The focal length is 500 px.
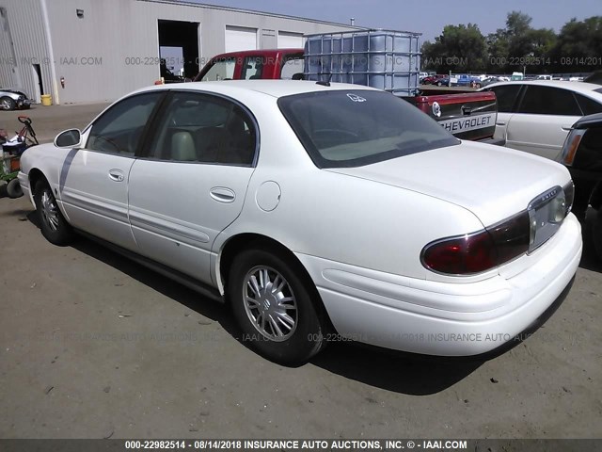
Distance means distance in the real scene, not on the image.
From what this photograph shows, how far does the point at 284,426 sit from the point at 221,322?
3.79ft

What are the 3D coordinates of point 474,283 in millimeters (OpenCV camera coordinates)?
(761, 254, 2205)

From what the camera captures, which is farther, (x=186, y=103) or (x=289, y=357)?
(x=186, y=103)

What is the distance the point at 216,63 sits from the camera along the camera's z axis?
29.2 feet

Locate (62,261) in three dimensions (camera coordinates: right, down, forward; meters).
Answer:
(-2.16, 0.32, 4.55)

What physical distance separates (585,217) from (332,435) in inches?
153

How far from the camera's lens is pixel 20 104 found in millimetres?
23688

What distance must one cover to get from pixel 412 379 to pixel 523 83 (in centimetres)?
582

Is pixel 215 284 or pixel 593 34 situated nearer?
pixel 215 284

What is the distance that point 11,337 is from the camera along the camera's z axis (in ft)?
10.8

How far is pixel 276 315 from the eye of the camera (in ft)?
9.37

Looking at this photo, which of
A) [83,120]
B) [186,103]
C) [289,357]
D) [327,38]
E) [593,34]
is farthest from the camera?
[593,34]

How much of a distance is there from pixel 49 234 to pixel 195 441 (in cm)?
338

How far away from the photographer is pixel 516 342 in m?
2.40

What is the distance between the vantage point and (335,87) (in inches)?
137

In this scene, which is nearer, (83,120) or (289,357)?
(289,357)

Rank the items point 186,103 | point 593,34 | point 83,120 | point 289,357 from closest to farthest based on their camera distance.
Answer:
point 289,357 → point 186,103 → point 83,120 → point 593,34

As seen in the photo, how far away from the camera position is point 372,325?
238 centimetres

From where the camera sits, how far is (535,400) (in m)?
2.63

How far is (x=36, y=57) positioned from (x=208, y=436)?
30.1 meters

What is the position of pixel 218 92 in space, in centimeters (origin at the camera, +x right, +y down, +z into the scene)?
(-53, -86, 324)

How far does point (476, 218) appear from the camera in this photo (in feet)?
7.11

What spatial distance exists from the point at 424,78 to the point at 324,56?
38.8 meters
